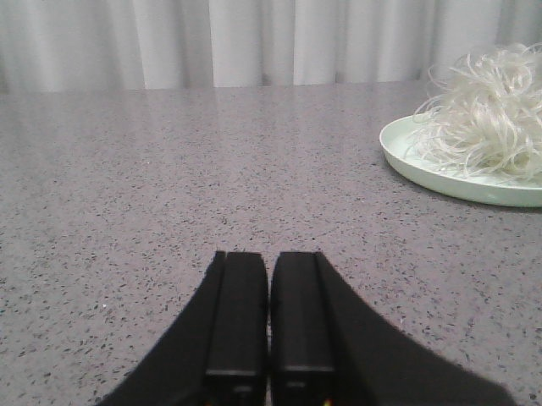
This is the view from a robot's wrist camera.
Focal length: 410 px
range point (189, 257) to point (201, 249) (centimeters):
1.1
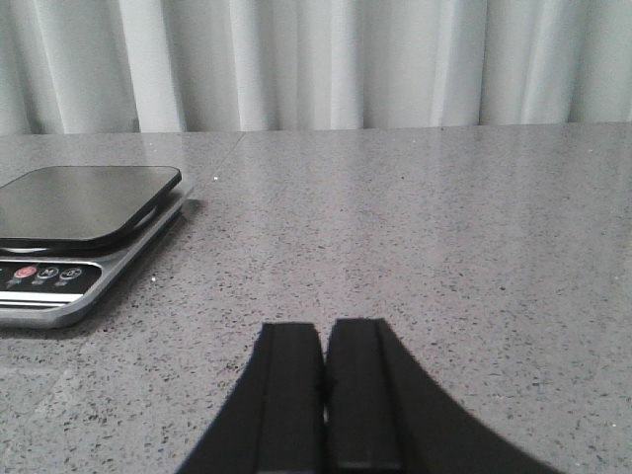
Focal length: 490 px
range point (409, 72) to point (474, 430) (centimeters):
66.4
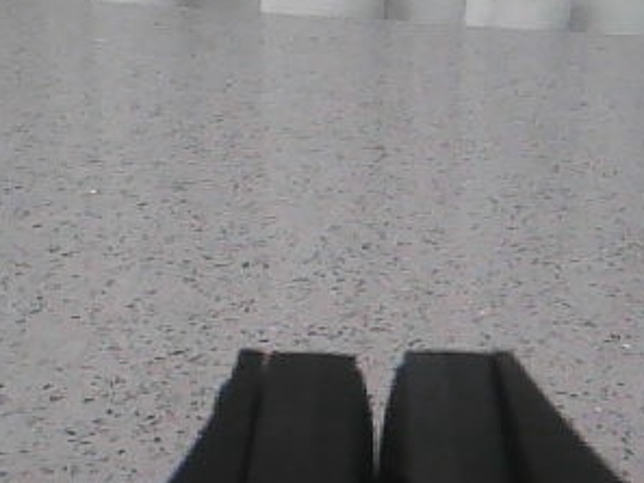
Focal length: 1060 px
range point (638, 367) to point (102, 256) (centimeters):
17.6
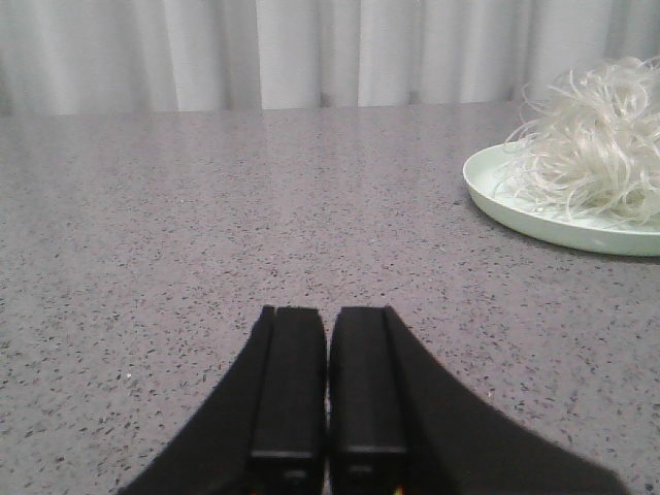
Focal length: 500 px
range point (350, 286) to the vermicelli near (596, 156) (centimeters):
18.4
